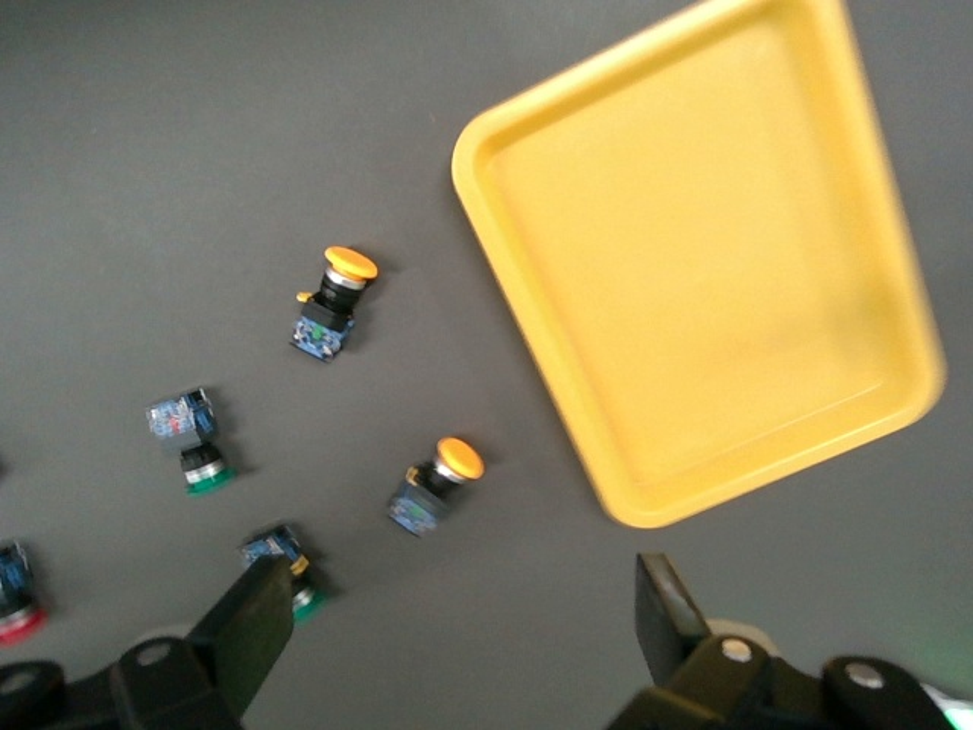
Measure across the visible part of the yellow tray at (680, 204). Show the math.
Actual size ≈ 33.2 cm
Opposite edges: (626, 42), (803, 467)
Size in pixels = √((803 − 626)² + (467 − 42)²) = 460 px
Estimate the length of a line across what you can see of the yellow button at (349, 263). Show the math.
Actual size ≈ 3.8 cm
Opposite edges: (324, 251), (375, 276)
Size in pixels = √((375 − 324)² + (276 − 251)²) = 57 px
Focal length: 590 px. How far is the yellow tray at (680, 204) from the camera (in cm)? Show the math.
Depth = focal length × actual size / size in pixels = 590 × 33.2 / 460 = 42.6 cm
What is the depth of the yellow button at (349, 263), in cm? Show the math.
Depth = focal length × actual size / size in pixels = 590 × 3.8 / 57 = 39.3 cm
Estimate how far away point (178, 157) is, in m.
0.413
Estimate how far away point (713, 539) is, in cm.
49.7
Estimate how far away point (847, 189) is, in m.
0.409
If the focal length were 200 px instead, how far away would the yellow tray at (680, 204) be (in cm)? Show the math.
Depth = focal length × actual size / size in pixels = 200 × 33.2 / 460 = 14.4 cm
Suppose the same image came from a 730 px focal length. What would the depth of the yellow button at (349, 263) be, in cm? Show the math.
Depth = focal length × actual size / size in pixels = 730 × 3.8 / 57 = 48.7 cm
